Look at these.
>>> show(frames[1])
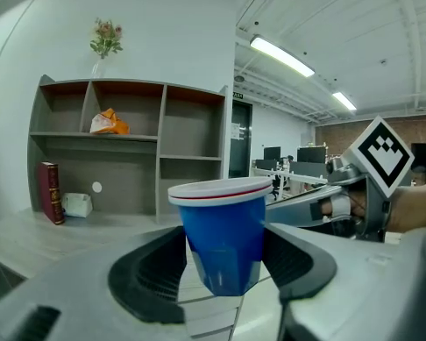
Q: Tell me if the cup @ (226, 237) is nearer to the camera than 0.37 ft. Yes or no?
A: Yes.
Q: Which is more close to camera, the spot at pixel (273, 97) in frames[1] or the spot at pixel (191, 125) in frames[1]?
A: The spot at pixel (191, 125) in frames[1].
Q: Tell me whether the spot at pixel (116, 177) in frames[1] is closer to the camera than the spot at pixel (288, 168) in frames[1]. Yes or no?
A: Yes.
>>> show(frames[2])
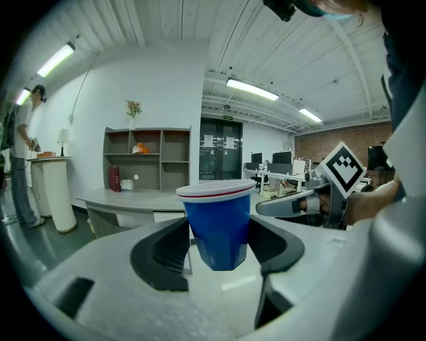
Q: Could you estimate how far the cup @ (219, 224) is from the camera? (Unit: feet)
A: Roughly 0.2 ft.
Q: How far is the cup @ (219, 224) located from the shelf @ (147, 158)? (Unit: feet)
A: Roughly 3.5 ft.
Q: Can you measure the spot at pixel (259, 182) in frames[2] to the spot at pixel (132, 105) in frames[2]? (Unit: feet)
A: Roughly 11.6 ft.
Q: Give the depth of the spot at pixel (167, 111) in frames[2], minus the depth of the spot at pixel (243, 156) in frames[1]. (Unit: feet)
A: -9.0 ft.
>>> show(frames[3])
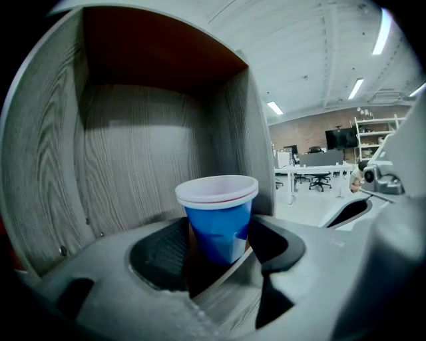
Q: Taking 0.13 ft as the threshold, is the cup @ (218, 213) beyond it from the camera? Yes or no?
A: Yes.
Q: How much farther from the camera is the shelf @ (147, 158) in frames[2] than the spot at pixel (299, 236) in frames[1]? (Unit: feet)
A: 2.6 ft.
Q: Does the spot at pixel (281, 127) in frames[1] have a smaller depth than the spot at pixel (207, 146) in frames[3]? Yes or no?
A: No.
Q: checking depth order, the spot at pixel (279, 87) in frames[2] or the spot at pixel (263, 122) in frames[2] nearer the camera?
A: The spot at pixel (279, 87) in frames[2].
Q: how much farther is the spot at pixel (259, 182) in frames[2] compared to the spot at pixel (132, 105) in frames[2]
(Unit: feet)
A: Roughly 8.3 ft.
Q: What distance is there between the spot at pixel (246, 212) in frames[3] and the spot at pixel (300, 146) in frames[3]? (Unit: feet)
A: Roughly 16.1 ft.
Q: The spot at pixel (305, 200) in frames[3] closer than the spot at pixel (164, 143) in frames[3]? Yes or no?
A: No.
